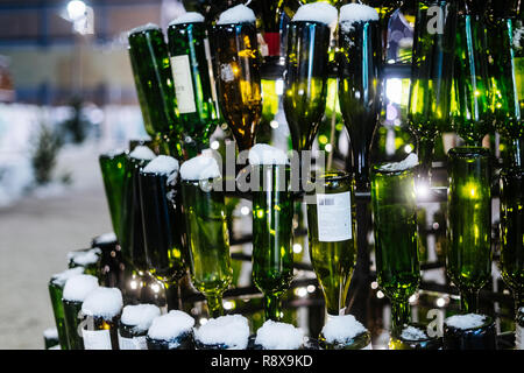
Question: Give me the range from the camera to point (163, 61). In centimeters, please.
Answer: About 139.5 cm from the camera.

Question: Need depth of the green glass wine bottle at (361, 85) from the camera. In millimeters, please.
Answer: Its depth is about 1228 mm.

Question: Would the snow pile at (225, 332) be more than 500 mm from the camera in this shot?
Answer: Yes

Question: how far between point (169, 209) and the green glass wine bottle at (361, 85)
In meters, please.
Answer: Close to 0.383 m.

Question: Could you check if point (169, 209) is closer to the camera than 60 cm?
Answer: No

